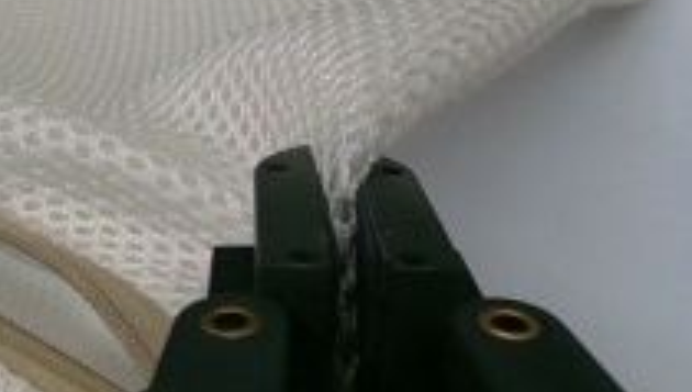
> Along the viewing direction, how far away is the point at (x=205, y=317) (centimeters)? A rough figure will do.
7
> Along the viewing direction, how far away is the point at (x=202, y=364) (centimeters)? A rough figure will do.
6
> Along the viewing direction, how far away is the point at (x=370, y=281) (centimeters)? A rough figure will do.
8
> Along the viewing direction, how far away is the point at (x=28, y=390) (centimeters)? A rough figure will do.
12
